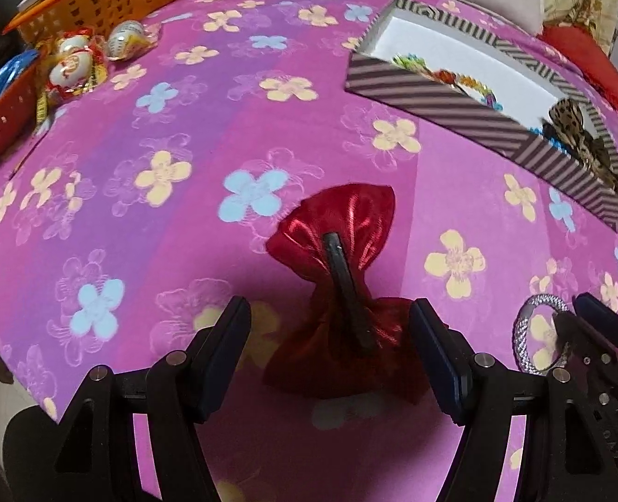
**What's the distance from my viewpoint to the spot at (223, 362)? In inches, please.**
3.4 in

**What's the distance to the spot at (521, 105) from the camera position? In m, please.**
0.223 m

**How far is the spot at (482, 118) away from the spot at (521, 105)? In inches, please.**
5.6 in

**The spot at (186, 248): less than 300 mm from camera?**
yep

